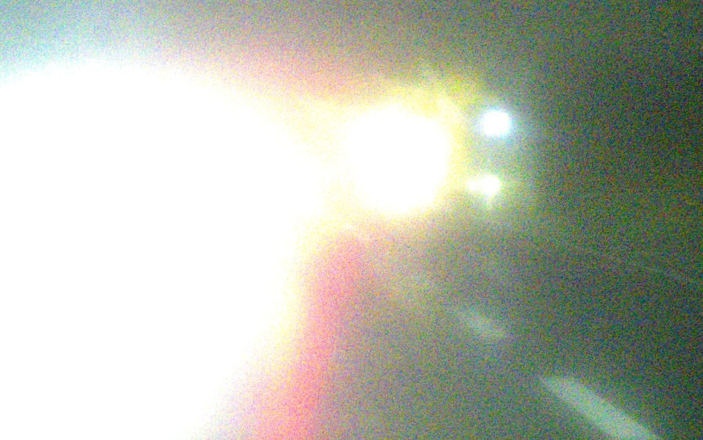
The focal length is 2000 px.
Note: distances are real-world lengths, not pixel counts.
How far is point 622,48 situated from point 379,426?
154 ft

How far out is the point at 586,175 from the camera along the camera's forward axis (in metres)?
57.2

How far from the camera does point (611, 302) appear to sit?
2245 inches

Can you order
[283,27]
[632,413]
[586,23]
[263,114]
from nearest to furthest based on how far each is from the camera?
[632,413] < [263,114] < [586,23] < [283,27]

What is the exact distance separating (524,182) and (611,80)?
3777mm

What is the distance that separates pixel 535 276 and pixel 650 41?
737cm

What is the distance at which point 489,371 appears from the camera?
57387 mm

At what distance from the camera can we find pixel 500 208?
188 feet

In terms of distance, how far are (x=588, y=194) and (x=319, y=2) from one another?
10241mm

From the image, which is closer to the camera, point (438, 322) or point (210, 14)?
point (438, 322)

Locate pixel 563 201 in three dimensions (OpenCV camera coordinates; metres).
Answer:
(6.03, -0.52, 57.29)

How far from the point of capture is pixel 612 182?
57013 millimetres

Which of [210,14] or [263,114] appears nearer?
[263,114]

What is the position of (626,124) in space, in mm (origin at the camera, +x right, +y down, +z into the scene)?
(7795, -2686, 57023)

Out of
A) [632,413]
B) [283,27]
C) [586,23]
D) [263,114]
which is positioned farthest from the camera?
[283,27]

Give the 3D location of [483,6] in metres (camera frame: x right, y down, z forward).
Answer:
(3.78, -6.07, 57.23)

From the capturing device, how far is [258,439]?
10600 millimetres

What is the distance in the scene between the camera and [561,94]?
57.2 meters

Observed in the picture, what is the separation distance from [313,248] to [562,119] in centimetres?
3114

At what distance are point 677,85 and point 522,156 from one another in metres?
4.77

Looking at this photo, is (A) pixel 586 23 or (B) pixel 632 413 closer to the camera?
(B) pixel 632 413

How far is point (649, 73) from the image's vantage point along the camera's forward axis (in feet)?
187

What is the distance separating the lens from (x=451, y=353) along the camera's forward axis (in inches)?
2264
